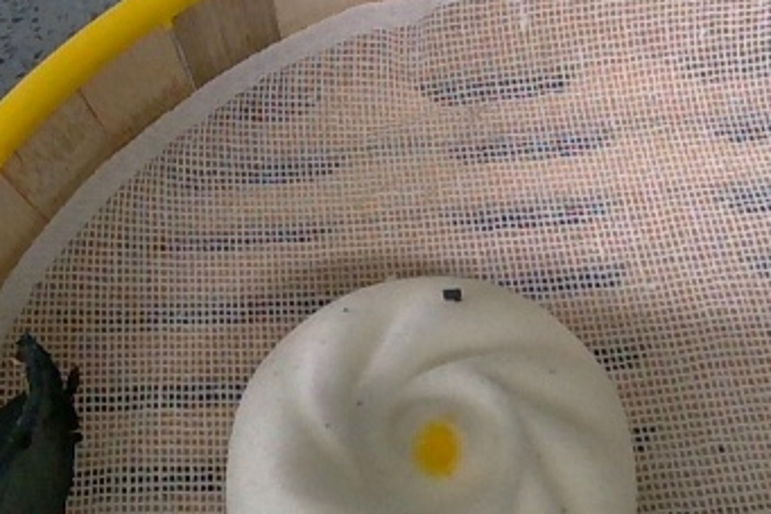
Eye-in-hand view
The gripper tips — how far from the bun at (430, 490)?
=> 0.4 in
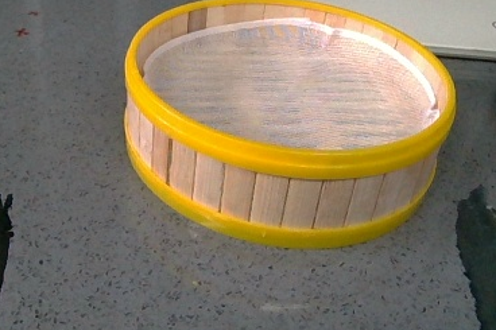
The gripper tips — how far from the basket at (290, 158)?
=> 7.0 in
